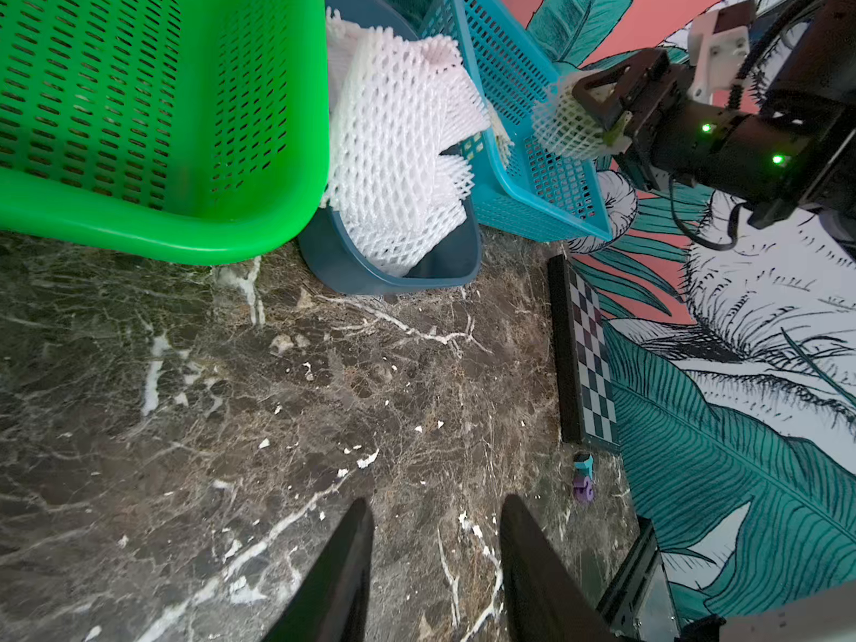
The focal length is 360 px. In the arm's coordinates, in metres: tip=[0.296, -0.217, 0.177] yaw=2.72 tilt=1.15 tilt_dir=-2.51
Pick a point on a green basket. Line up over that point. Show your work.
Green basket: pixel (128, 121)
Where the gripper would land: (210, 504)
Offset right in the image ≈ -0.091 m
Offset up in the image ≈ 0.182 m
Image right, in the arm's axes = (cos(yaw), sin(yaw)) = (cos(2.72), sin(2.72)) = (-0.912, 0.409)
Image up, in the arm's axes = (-sin(yaw), cos(yaw)) = (-0.409, -0.912)
Move = offset right * image right + offset up * image up = -0.091 * (-0.912, 0.409) + 0.182 * (-0.409, -0.912) = (0.009, -0.203) m
New position = tip + move = (0.296, -0.217) + (0.009, -0.203) = (0.305, -0.420) m
Distance to move = sqrt(0.009^2 + (-0.203)^2) = 0.203 m
Lined up before moving (within 0.02 m)? 0.203 >= 0.02, so no
